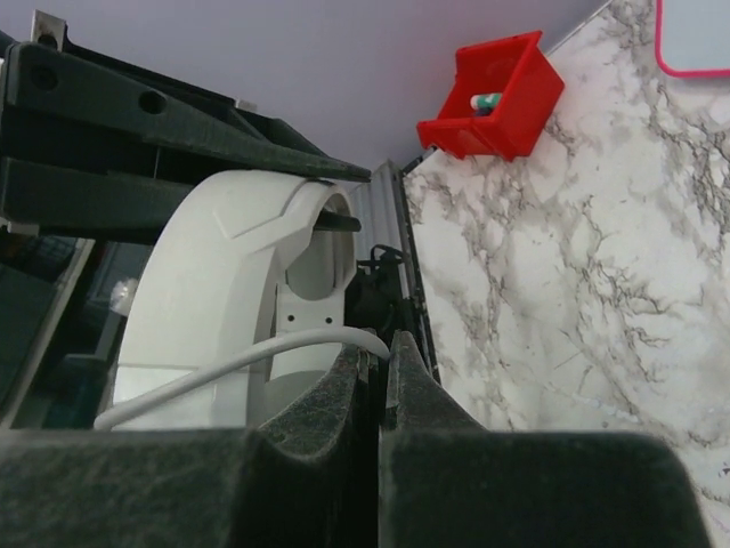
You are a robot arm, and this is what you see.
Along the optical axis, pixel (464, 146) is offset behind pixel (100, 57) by 42 centimetres.
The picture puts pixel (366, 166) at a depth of 82 centimetres.
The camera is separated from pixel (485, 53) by 60 centimetres.
